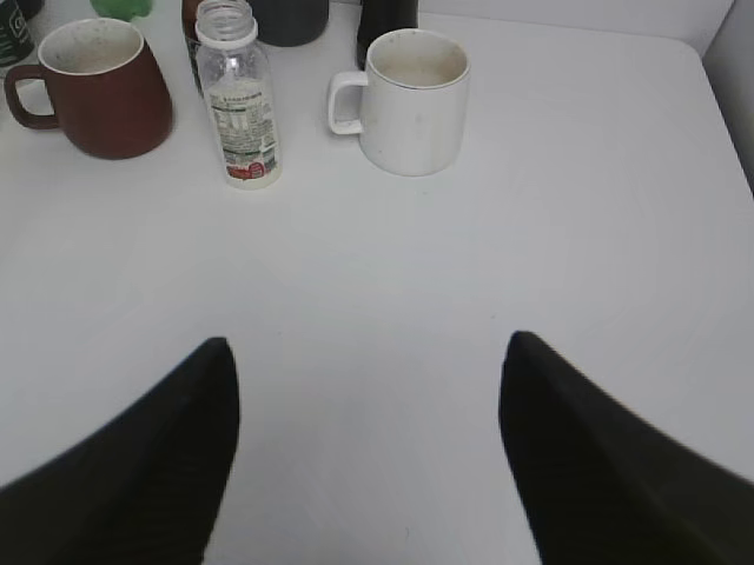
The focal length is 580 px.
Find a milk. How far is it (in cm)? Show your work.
Location: (238, 95)
Edge pixels: (203, 98), (269, 87)
Size in pixels = √((269 - 203)² + (98 - 87)²) = 67 px
Physical size ≈ 4.6 cm
Depth = focal length × physical size / size in pixels = 580 × 4.6 / 67 = 39.8 cm
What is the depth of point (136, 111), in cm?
45.4
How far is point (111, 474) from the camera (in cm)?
7.3
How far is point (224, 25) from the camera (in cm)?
37.2
